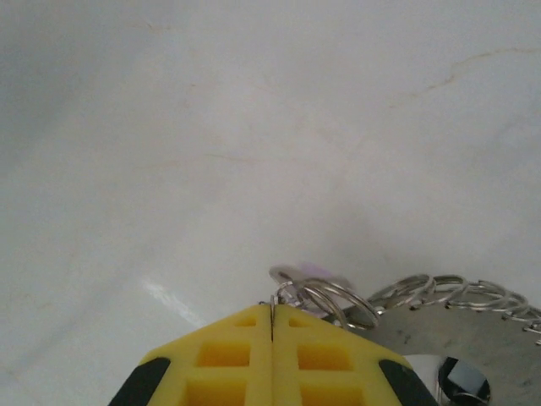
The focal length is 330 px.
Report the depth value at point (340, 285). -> 17.6 centimeters
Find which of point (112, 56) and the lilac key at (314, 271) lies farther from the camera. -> point (112, 56)
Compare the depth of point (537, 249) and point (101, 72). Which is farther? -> point (101, 72)
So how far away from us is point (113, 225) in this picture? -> 20.9 centimeters
